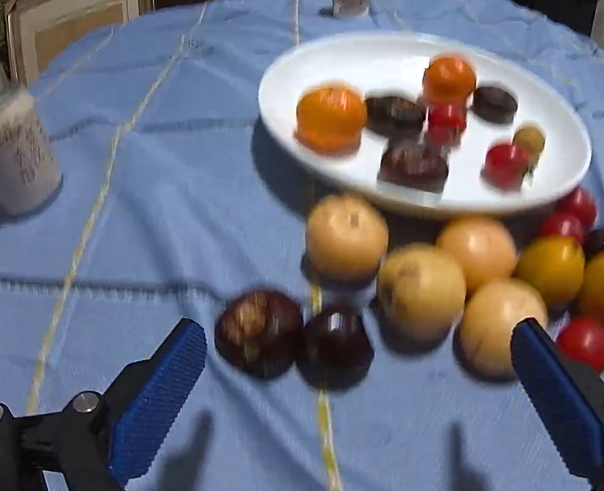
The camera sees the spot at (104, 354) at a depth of 171 millimetres.
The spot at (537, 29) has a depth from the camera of 473 millimetres.
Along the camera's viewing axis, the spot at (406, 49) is 334 millimetres out.
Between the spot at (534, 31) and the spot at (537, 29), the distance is 16 millimetres.
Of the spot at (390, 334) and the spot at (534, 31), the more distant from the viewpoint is the spot at (534, 31).
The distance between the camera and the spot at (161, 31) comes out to 488 millimetres.
